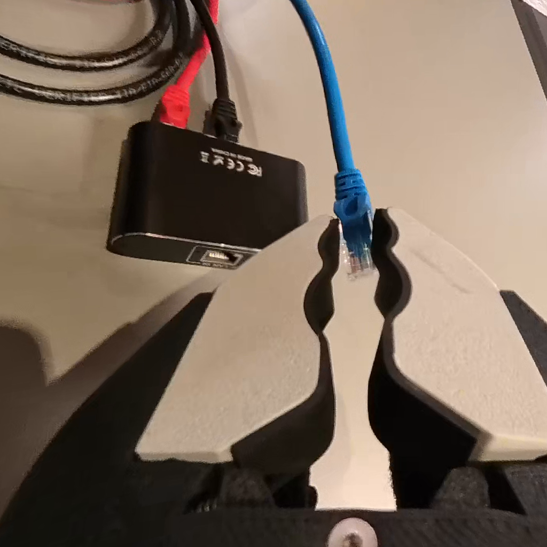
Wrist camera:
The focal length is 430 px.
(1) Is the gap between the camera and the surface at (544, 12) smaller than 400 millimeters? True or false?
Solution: False.
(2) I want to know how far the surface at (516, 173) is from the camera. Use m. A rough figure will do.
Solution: 0.31 meters.
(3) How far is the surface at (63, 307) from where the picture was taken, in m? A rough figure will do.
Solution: 0.17 meters.
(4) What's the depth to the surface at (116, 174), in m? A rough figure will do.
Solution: 0.19 meters.
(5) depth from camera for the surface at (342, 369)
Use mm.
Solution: 196 millimeters.
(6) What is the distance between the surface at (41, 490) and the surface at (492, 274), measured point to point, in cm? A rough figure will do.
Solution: 26 centimeters.
